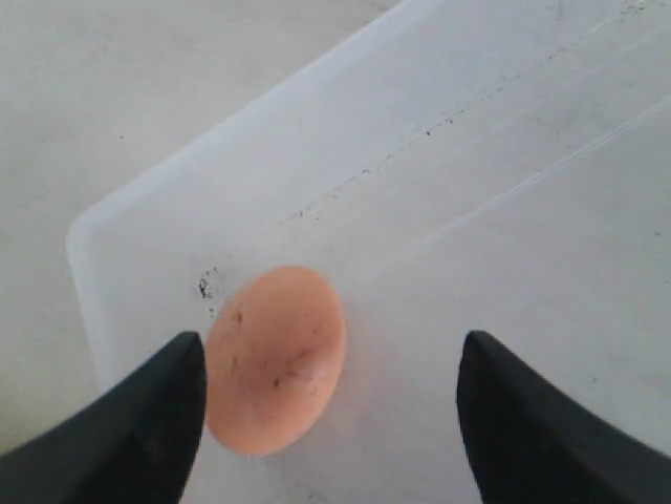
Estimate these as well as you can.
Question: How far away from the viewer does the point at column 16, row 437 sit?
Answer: 8 inches.

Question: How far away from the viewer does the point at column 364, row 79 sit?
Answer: 9 inches.

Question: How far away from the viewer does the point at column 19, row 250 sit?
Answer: 10 inches.

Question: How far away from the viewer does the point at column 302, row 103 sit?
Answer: 9 inches.

